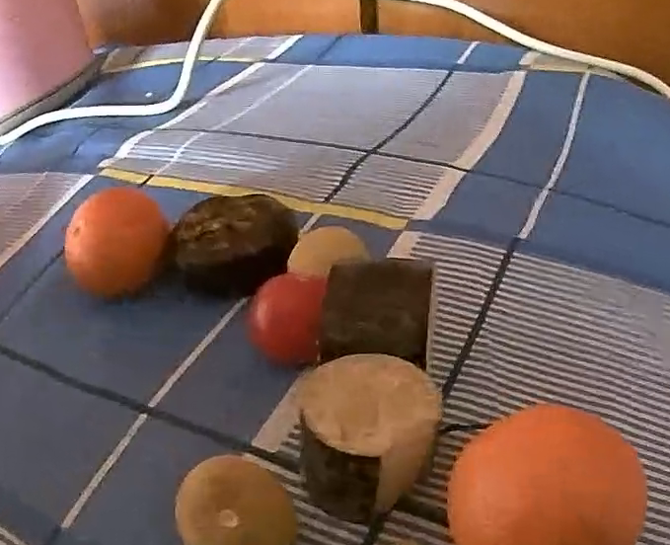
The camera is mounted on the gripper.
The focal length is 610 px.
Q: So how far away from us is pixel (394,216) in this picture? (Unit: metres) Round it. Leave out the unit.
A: 0.23
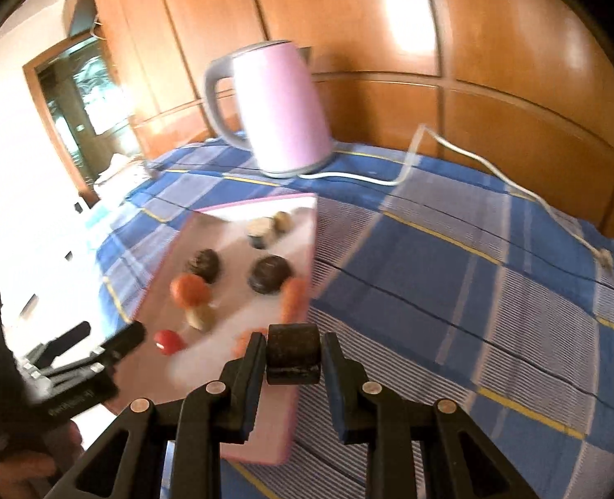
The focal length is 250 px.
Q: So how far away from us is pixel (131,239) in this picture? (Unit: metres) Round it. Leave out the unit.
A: 0.40
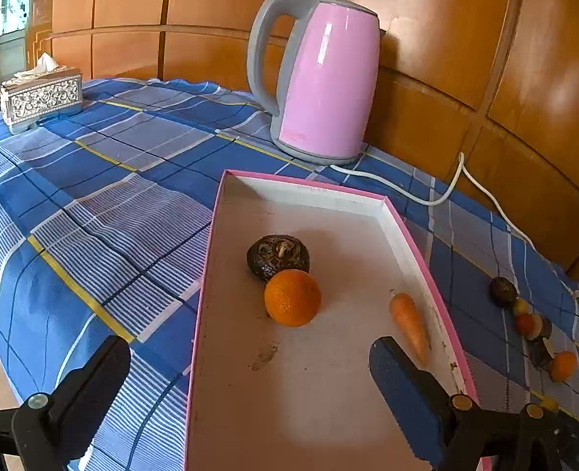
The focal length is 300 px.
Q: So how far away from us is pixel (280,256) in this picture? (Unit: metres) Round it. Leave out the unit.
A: 0.22
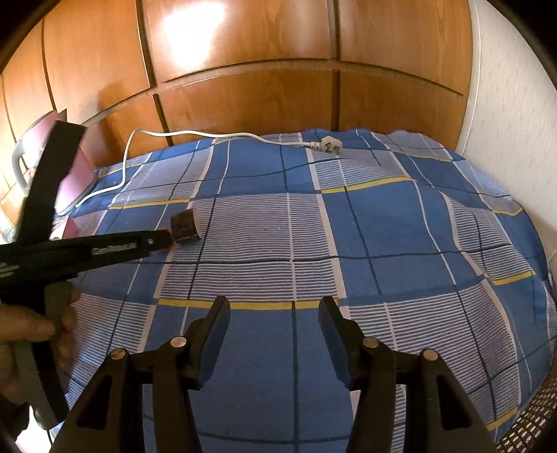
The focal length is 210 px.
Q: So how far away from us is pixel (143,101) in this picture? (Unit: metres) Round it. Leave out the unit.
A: 0.34
